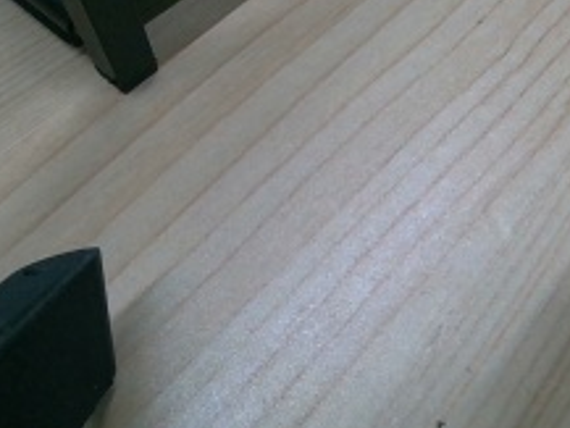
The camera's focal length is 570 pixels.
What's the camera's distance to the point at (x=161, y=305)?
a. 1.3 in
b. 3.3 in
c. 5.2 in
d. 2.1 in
d. 2.1 in
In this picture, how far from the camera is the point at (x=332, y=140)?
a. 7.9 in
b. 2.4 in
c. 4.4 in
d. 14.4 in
b. 2.4 in
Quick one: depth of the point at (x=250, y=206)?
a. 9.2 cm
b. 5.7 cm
b. 5.7 cm
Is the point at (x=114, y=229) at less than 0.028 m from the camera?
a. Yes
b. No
b. No
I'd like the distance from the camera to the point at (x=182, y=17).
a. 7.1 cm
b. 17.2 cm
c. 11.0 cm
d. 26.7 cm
a. 7.1 cm
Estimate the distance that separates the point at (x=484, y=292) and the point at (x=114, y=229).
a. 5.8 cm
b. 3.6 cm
b. 3.6 cm
